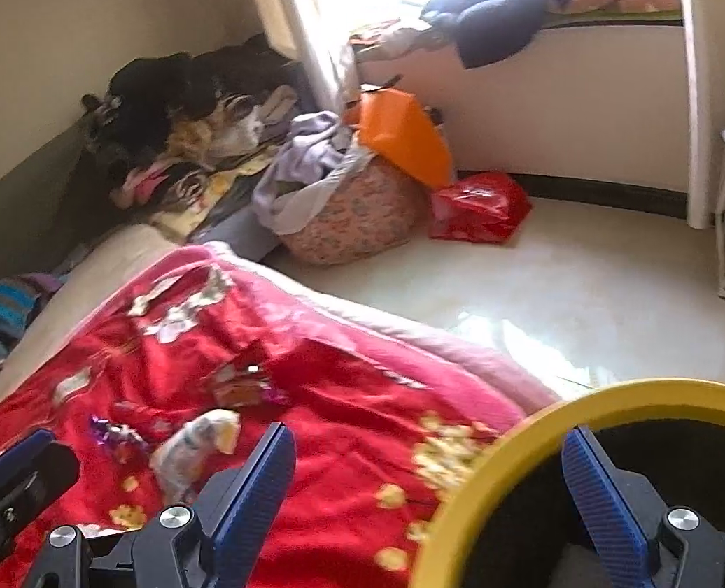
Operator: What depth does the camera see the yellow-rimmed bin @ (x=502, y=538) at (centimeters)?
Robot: About 22cm
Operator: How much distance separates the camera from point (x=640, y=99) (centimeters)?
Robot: About 99cm
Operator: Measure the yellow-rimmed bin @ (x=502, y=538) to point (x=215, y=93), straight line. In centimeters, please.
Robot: About 183cm
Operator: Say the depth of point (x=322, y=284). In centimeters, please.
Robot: About 159cm
